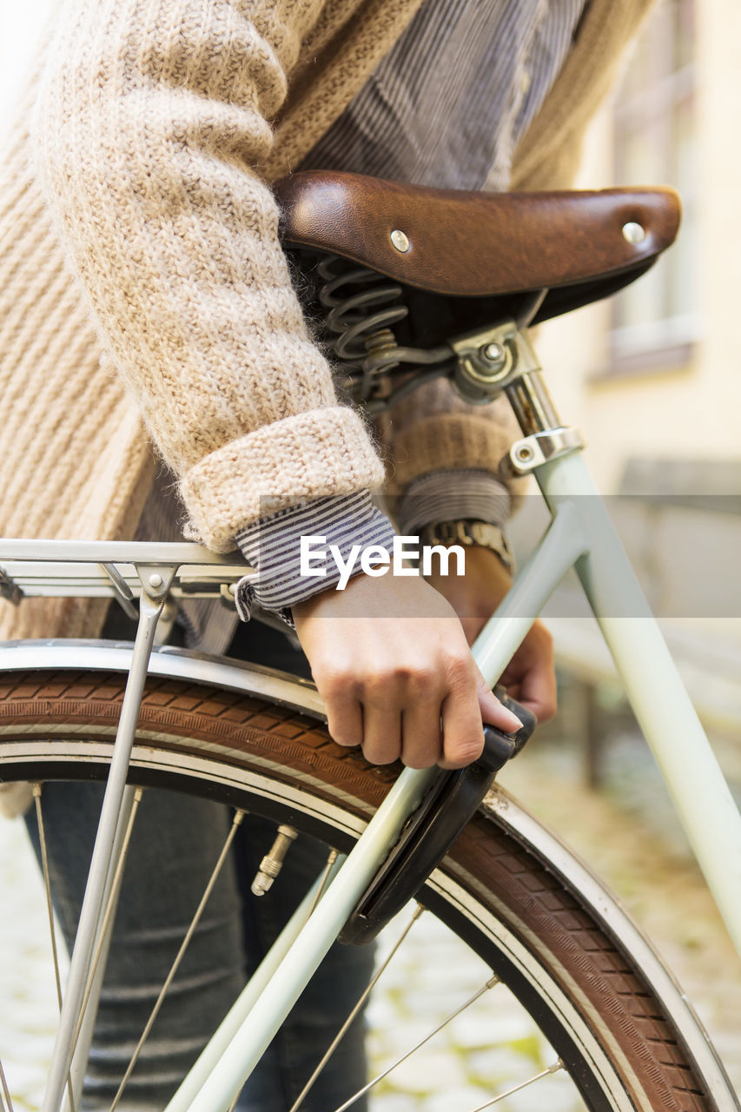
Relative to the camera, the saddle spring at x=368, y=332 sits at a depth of 89 centimetres.
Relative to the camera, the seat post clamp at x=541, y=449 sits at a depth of 92 centimetres.
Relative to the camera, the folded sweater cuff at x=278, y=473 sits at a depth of 78 centimetres.
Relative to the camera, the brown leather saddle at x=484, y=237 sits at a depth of 89 centimetres.
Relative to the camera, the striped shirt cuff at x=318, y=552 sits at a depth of 78 centimetres.
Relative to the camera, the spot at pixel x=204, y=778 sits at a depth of 89 centimetres.
